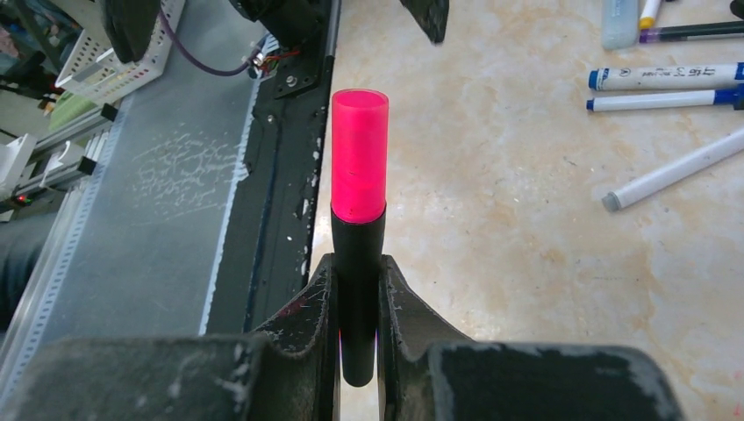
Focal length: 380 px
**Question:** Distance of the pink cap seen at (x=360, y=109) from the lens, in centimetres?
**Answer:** Depth: 9.3 cm.

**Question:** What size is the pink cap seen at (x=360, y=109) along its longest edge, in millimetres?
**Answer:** around 36 mm

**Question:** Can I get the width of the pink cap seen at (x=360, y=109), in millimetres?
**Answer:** Approximately 15 mm.

